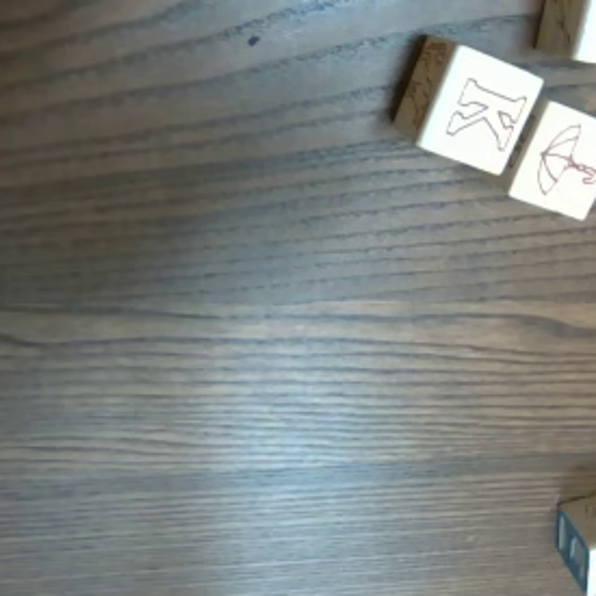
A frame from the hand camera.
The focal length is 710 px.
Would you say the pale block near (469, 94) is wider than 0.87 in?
Yes.

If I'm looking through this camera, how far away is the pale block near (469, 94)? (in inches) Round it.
The camera is 8 in from the pale block near (469, 94).

